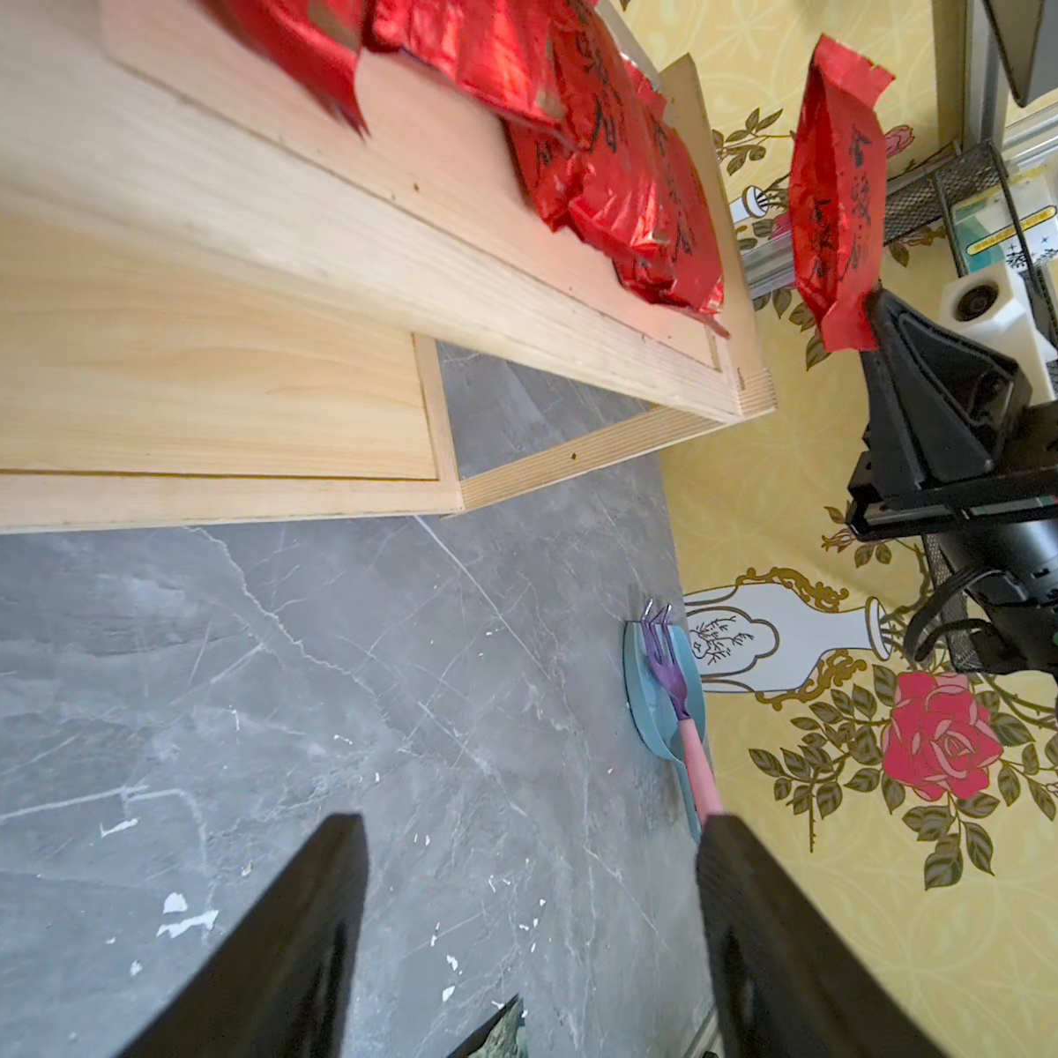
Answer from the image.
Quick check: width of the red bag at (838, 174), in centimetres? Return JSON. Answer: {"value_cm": 3.7}
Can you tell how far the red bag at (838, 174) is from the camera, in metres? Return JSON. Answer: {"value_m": 0.215}
